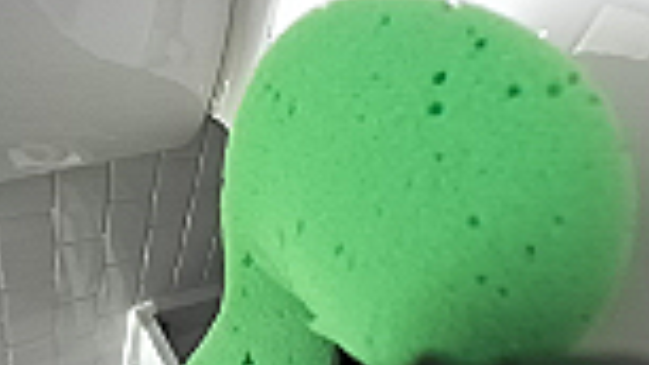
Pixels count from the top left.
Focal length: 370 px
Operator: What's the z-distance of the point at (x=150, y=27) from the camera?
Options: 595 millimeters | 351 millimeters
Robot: 351 millimeters
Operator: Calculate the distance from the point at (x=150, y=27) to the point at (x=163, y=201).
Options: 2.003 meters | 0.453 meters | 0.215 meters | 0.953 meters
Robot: 0.453 meters
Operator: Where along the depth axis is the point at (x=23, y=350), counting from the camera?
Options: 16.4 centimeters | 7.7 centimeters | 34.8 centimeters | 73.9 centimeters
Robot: 73.9 centimeters
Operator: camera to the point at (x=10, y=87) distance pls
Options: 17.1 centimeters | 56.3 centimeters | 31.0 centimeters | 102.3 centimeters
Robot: 31.0 centimeters
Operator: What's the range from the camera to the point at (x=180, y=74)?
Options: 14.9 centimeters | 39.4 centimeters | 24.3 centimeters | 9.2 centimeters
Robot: 39.4 centimeters
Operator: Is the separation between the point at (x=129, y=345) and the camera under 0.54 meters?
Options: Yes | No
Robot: No
